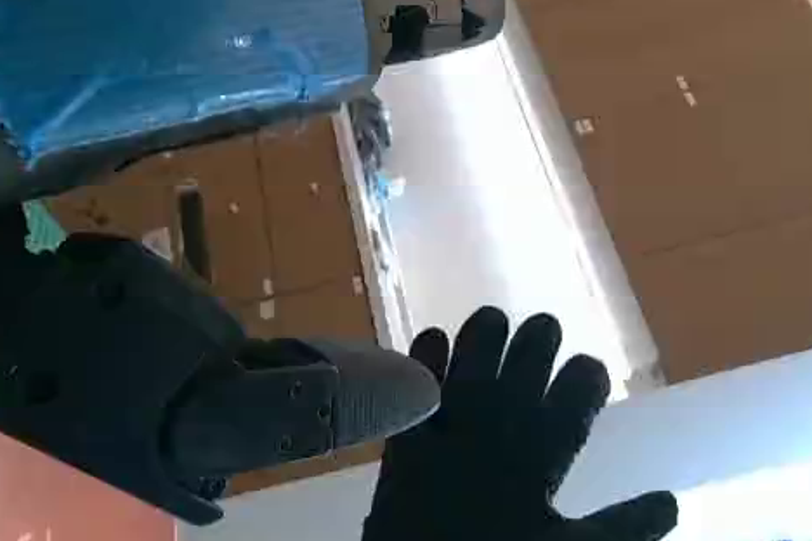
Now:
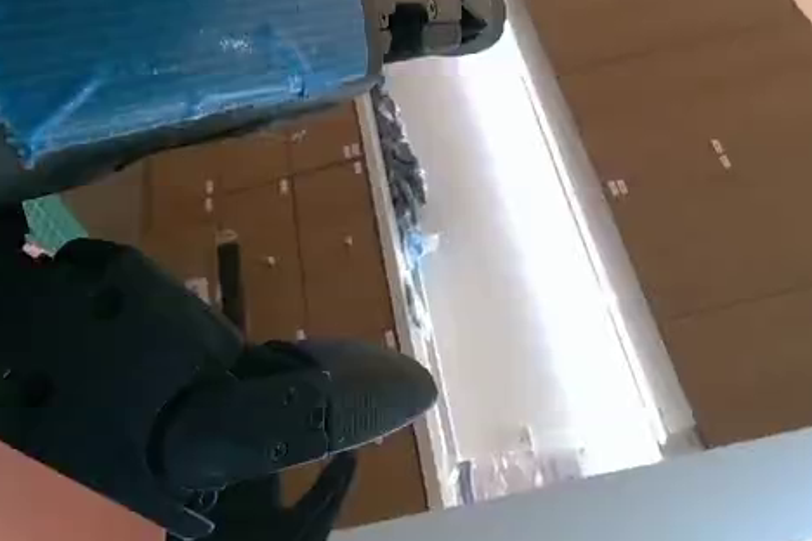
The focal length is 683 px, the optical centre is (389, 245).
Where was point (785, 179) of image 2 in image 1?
[748, 115]
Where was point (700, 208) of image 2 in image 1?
[665, 146]
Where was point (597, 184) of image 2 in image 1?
[563, 124]
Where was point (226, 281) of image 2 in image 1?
[188, 231]
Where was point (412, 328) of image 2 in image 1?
[379, 273]
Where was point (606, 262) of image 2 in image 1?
[572, 202]
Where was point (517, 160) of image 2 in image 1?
[483, 100]
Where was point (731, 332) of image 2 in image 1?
[694, 268]
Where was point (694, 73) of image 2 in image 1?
[660, 8]
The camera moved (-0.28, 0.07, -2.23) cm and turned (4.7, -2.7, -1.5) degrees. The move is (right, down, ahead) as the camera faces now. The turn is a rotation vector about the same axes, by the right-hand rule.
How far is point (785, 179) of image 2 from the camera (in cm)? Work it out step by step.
In image 1: (748, 115)
Lens distortion: small
Corrected for the turn = (748, 115) rotated by (-4.7, 2.7, 1.5) degrees = (788, 180)
Shift in x = 788 − 785 = 3 px, too small to triangulate
Depth ≈ 184.7 cm
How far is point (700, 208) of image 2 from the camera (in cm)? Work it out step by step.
In image 1: (665, 146)
Lens distortion: small
Corrected for the turn = (665, 146) rotated by (-4.7, 2.7, 1.5) degrees = (703, 209)
Shift in x = 703 − 700 = 3 px, too small to triangulate
Depth ≈ 186.2 cm
